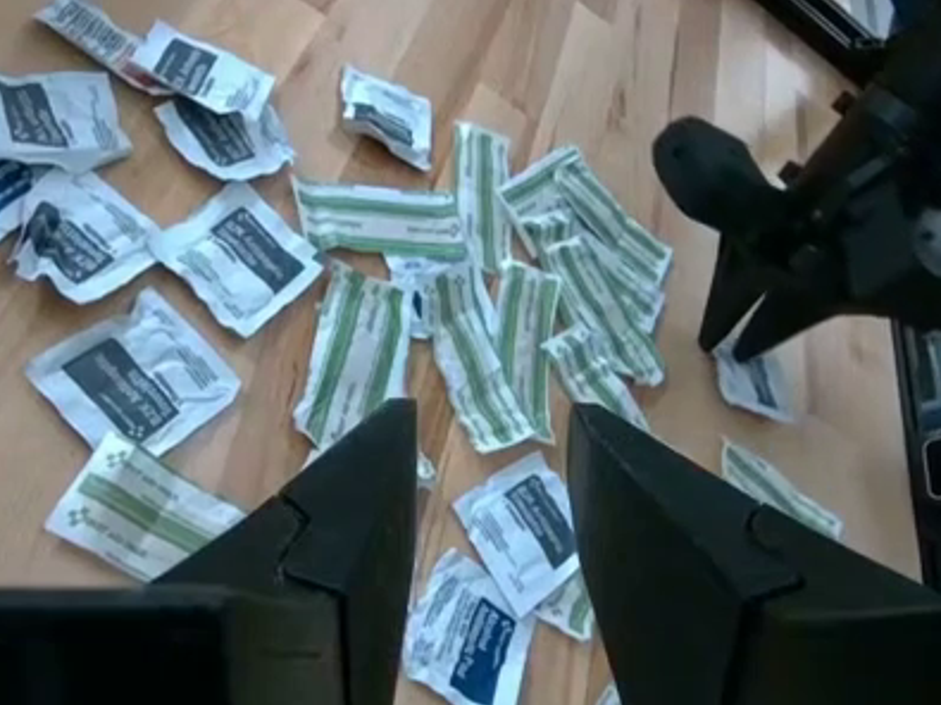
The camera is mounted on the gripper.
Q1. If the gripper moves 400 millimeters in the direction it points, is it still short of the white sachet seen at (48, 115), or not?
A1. No.

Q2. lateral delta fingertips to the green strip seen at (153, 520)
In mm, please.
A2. Something like 99 millimeters to the left.

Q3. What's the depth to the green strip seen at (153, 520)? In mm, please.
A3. The camera is 246 millimeters from the green strip seen at (153, 520).

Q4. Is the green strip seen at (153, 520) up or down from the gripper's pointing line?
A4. In gripper coordinates, the vertical direction toward the green strip seen at (153, 520) is down.

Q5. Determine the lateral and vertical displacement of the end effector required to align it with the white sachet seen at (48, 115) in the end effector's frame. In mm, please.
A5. To line the gripper up with the white sachet seen at (48, 115) in its own frame, it should move 155 millimeters to the left and 28 millimeters up.

